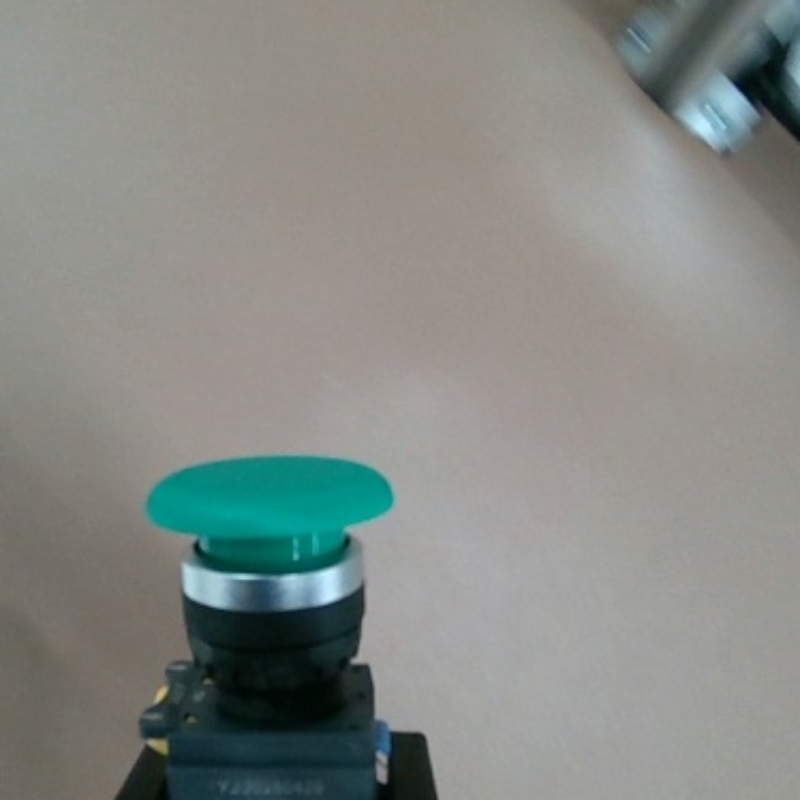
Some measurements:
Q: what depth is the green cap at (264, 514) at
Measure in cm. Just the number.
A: 12.4
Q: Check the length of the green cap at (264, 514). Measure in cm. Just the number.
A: 3.6
